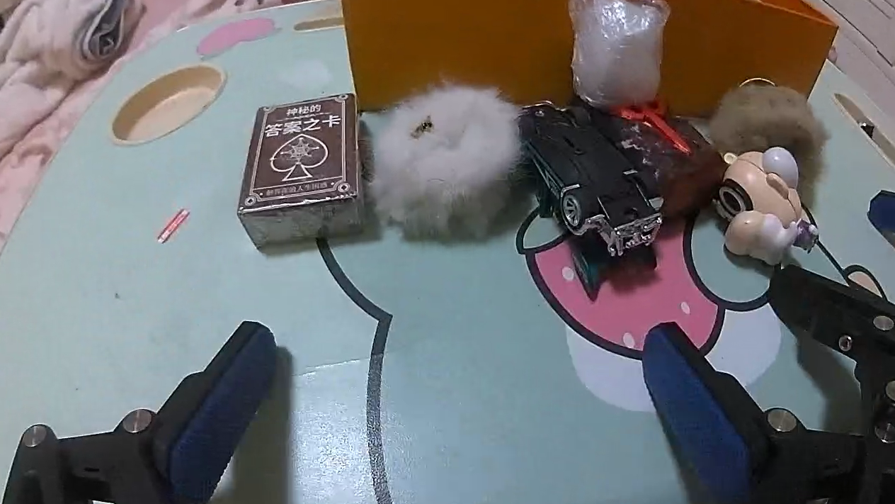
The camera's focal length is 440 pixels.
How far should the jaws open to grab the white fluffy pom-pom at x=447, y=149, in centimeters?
about 4.4 centimeters
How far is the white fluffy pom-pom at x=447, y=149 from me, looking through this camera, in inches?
about 5.3 inches
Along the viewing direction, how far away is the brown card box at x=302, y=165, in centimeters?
about 13.8 centimeters
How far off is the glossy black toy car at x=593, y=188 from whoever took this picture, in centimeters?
about 12.3 centimeters
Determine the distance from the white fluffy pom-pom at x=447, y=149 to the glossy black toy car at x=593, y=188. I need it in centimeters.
about 4.6 centimeters
